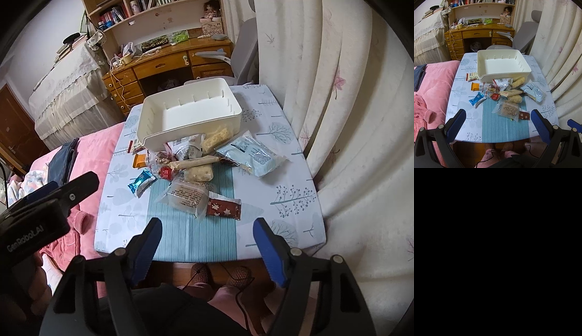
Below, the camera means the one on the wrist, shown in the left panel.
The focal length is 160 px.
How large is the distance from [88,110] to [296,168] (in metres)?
1.82

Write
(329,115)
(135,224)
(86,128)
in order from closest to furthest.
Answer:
(329,115)
(135,224)
(86,128)

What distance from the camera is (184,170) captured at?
0.38m

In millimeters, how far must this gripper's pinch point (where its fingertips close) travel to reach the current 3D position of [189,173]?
249

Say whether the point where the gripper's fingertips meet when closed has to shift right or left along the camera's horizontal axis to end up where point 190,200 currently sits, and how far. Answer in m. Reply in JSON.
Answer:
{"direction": "left", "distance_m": 0.039}

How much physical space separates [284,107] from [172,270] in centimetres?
110.0

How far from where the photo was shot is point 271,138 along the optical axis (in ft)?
1.51

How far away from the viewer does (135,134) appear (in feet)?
1.87

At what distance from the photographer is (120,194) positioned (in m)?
0.45

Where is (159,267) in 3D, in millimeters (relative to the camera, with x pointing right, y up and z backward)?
(-336, -613, -923)

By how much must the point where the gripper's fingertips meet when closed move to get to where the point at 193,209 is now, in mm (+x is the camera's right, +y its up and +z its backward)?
(-33, -31, -209)

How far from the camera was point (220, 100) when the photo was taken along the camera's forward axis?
1.896ft

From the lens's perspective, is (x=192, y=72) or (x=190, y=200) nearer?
(x=190, y=200)

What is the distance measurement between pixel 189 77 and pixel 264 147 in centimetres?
165.2

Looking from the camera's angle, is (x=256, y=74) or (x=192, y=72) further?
(x=192, y=72)

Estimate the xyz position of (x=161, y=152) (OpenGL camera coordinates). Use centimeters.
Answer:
(-13.0, 7.0, -42.7)

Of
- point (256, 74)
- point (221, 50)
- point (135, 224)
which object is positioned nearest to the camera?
point (135, 224)

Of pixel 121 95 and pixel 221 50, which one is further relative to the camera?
pixel 121 95

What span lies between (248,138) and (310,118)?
0.611ft

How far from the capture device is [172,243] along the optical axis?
35.7cm

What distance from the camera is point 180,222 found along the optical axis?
37.9 cm

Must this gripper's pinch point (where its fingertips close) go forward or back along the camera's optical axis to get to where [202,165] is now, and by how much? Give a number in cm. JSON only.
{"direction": "forward", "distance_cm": 24.5}

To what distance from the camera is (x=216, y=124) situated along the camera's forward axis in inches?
16.69

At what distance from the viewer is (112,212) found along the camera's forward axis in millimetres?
419

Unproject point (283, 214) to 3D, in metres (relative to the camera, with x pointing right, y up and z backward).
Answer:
(0.185, -0.091, -0.348)

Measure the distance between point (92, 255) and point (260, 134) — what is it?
81.7 cm

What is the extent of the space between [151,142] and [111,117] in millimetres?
1359
